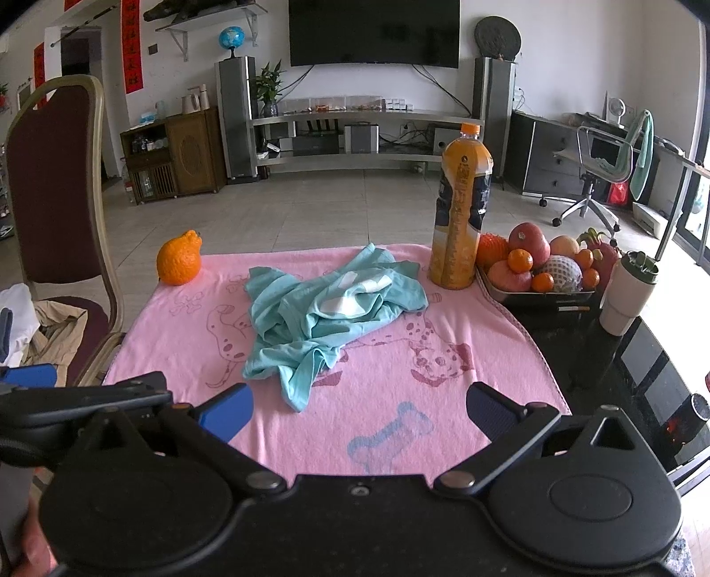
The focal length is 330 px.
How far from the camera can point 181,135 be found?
5.769 feet

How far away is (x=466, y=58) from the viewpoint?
1.782m

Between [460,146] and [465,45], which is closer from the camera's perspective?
[460,146]

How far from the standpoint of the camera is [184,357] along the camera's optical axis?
44.9 cm

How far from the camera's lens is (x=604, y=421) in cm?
6.9

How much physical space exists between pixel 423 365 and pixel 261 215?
1.560 meters

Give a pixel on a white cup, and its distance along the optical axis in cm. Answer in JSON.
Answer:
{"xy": [627, 294], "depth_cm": 42.7}

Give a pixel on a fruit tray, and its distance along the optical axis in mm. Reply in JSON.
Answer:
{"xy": [539, 297], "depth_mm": 514}

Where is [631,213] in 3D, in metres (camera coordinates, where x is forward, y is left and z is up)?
(1.988, -2.251, 0.777)

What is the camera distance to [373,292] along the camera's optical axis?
19.68 inches

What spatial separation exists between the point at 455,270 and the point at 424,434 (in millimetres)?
297

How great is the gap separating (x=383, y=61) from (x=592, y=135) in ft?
5.085

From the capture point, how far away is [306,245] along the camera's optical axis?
1462mm

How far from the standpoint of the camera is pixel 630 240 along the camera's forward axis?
1.640 metres

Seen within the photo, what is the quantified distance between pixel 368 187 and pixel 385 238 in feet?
2.279

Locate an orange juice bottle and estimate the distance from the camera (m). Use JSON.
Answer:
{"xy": [462, 208], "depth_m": 0.482}

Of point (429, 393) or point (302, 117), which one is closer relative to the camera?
point (429, 393)

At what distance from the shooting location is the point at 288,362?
1.357ft

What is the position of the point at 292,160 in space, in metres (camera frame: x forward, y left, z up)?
(2.106, 0.484, 1.012)

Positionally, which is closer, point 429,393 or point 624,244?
point 429,393
